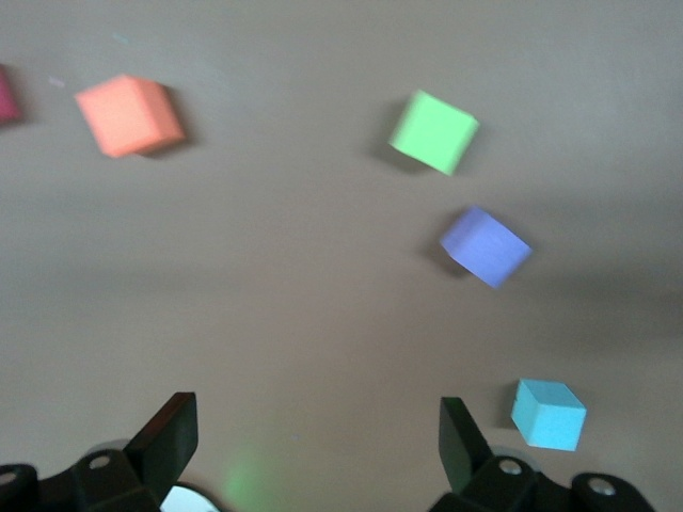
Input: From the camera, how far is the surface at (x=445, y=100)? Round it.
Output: Roughly 46 cm.
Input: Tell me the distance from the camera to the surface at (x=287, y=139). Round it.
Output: 47 cm, roughly.
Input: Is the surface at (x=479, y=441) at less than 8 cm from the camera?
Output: No.
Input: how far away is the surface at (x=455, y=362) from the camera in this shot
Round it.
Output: The camera is 54 cm from the surface at (x=455, y=362).
